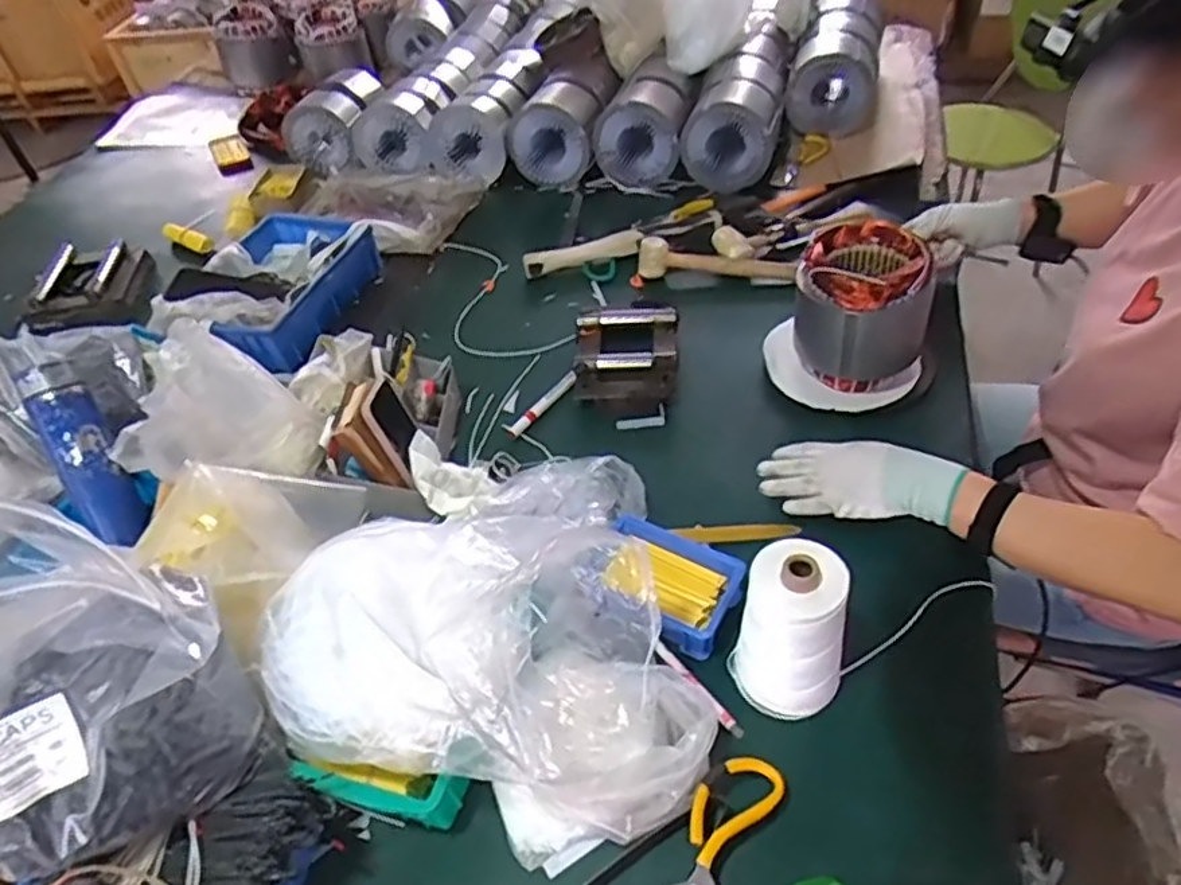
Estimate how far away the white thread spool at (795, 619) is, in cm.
69.5
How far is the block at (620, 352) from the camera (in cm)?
106.6
